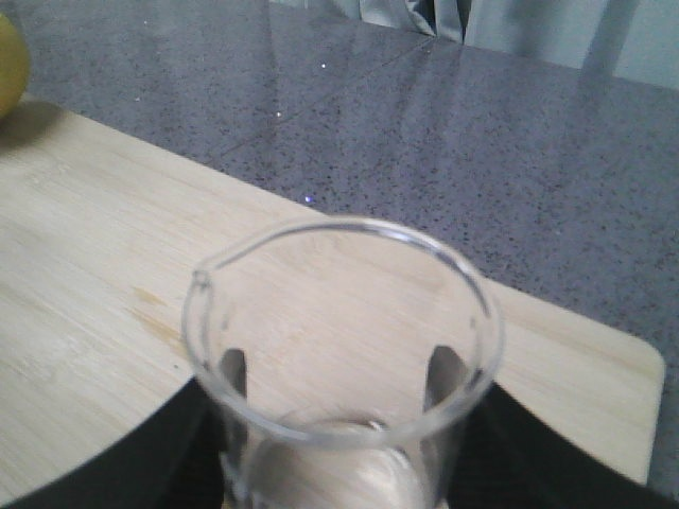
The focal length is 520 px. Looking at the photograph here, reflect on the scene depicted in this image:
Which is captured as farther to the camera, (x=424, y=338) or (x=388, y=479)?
(x=424, y=338)

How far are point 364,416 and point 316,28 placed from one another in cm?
44.6

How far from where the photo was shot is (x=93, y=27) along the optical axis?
463 mm

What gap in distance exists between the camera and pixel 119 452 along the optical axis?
2.92 inches

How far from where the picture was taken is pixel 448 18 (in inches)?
18.86

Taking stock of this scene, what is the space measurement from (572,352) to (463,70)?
0.32 meters

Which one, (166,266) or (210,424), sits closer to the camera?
(210,424)

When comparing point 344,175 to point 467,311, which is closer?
point 467,311

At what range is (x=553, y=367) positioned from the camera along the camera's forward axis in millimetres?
154

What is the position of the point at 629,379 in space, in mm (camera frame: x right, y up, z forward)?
(83, -40, 152)

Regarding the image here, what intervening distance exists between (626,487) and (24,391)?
0.466 ft

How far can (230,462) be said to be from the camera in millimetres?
98

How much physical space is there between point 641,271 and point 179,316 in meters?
0.19

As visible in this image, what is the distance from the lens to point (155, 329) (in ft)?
0.53

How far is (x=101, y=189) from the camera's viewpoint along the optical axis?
22.4 centimetres

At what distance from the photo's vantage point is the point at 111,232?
0.20 m

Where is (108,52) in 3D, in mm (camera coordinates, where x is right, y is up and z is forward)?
(-184, 150, 411)

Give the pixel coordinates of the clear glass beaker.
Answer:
(341,349)
